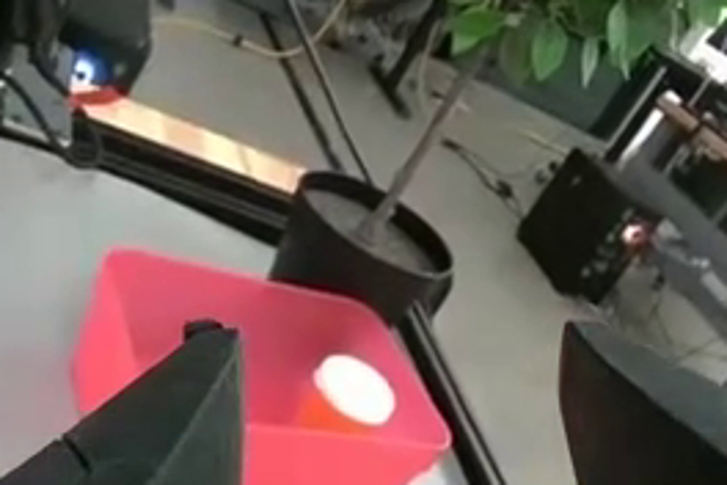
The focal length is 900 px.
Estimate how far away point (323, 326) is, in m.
0.541
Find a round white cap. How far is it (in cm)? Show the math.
Pixel: (353, 387)
Edges: (326, 359), (386, 420)
Apparent span = sqrt((386 - 326)^2 + (420 - 359)^2) = 86 px
Actual span ≈ 4.5 cm
Depth = focal length * actual span / apparent span = 900 * 4.5 / 86 = 47.1 cm
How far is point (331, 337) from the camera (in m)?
0.547
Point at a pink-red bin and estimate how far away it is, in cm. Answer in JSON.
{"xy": [323, 475], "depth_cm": 44.2}
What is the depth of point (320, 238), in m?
0.558
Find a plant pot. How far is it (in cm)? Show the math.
Pixel: (395, 276)
Edges: (290, 219), (450, 280)
Apparent span = sqrt((450 - 290)^2 + (280 - 219)^2) = 171 px
Actual span ≈ 10.9 cm
Depth = focal length * actual span / apparent span = 900 * 10.9 / 171 = 57.4 cm
